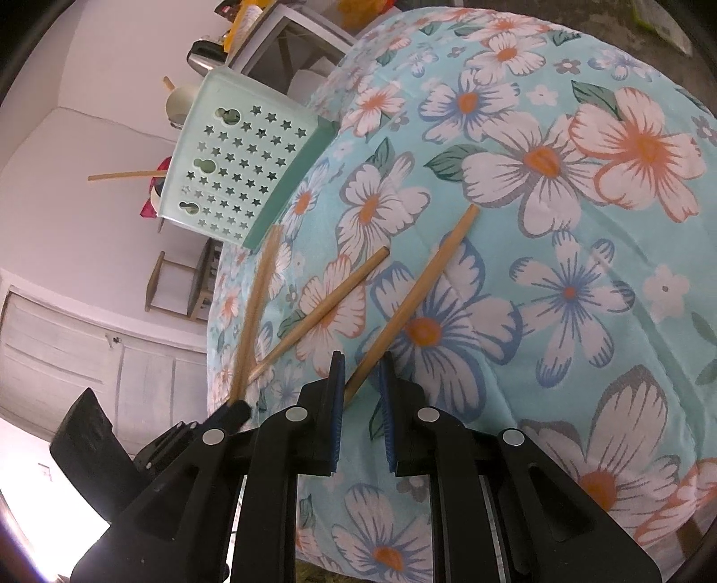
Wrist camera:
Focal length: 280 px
Can the camera see the basket right now? Yes or no?
=> yes
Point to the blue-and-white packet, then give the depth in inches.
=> I can't find the blue-and-white packet in this picture.
